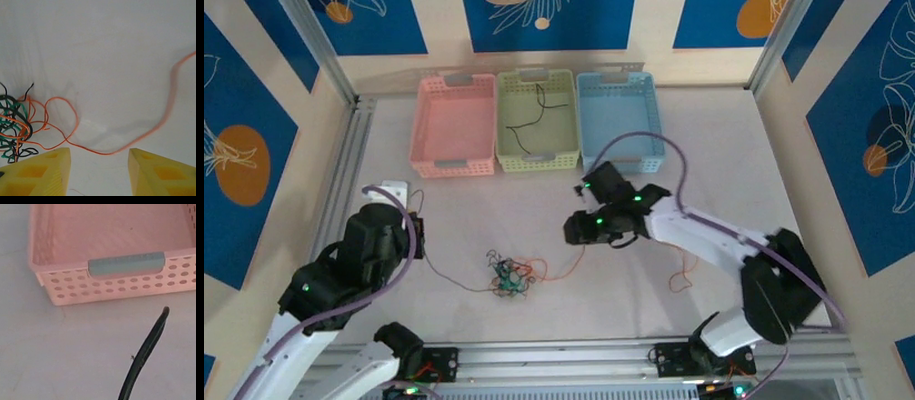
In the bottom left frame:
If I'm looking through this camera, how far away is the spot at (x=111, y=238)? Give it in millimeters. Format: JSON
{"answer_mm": 504}

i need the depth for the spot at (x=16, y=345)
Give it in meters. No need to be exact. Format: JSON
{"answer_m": 0.42}

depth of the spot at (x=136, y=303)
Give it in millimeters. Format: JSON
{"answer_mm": 440}

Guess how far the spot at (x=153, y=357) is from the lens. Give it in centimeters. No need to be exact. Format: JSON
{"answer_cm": 39}

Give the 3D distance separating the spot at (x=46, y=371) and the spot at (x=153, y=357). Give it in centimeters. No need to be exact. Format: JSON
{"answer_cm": 12}

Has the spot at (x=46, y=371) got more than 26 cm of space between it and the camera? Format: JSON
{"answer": true}

